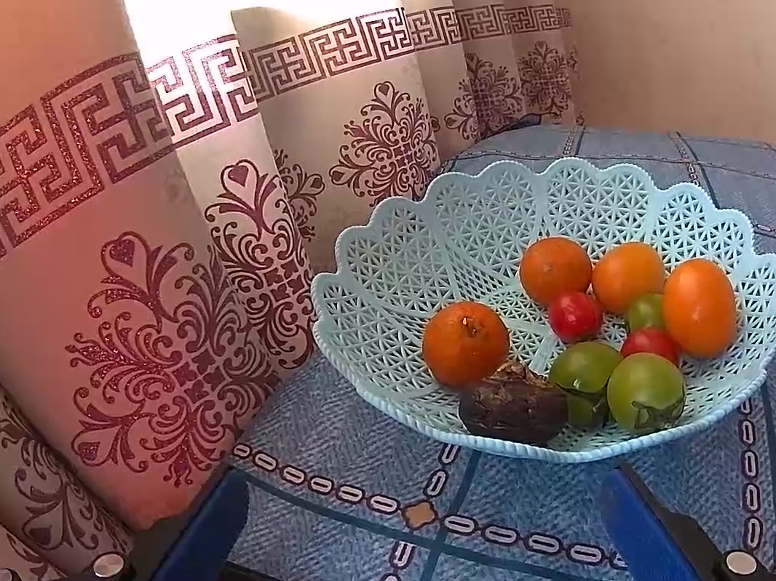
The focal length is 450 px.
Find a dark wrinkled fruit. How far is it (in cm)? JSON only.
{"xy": [512, 403], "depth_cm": 14.4}
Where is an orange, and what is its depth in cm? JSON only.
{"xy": [699, 291], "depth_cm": 15.3}
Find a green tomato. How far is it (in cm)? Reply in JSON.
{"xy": [646, 386], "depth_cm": 13.1}
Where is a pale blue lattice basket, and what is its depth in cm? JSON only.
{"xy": [452, 245], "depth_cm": 26.4}
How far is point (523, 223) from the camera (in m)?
0.268
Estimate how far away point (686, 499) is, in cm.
13.9
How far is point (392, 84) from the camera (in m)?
0.361
